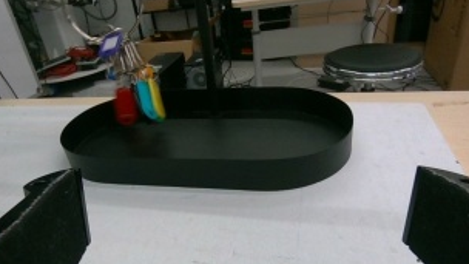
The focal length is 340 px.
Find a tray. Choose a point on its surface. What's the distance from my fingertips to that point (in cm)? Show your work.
Where the fingertips would meet: at (235, 186), depth ~ 11.2 cm
Tray: at (215, 162), depth ~ 27.2 cm
Forward = object depth - fingertip depth = 27.2 - 11.2 = 16.0 cm
Right of the fingertips ~ -0.4 cm
Down from the fingertips ~ -0.9 cm
Total distance = sqrt(forward**2 + right**2 + down**2) = sqrt(16.0**2 + (-0.4)**2 + (-0.9)**2) = 16.0 cm
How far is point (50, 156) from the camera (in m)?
0.379
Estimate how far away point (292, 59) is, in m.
2.678
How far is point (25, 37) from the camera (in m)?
2.671
